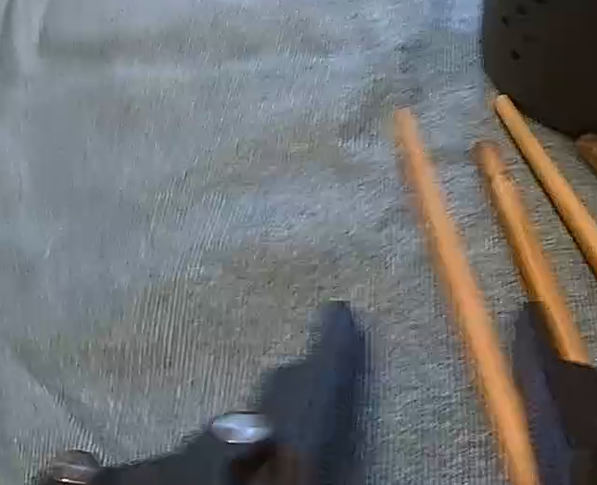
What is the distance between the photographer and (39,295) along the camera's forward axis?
0.16m

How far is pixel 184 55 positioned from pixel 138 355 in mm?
110

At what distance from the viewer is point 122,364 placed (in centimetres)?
14.0

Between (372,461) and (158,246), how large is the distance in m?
0.08

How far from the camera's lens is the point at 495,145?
14.9cm

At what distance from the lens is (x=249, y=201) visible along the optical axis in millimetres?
157

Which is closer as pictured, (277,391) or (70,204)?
(277,391)

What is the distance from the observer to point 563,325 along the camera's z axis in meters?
0.12

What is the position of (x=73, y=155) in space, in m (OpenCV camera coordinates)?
(-0.078, -0.027, 0.182)

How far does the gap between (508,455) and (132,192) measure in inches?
4.94

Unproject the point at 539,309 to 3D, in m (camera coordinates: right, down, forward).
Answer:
(0.052, 0.016, 0.117)

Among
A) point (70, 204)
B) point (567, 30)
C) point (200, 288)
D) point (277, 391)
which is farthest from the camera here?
point (70, 204)

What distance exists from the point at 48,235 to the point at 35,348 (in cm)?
3.7

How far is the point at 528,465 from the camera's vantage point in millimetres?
105

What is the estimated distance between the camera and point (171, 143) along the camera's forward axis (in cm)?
17.5

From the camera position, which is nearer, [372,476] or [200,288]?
[372,476]

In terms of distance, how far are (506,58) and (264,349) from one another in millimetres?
103

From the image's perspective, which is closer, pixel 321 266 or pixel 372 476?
pixel 372 476

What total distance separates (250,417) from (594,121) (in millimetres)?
119

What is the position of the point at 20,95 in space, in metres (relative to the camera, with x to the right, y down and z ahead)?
(-0.116, -0.054, 0.208)

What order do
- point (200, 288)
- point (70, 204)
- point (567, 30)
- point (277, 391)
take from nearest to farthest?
point (277, 391), point (567, 30), point (200, 288), point (70, 204)

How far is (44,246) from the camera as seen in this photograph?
165 mm

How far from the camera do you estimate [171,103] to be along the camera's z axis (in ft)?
0.61
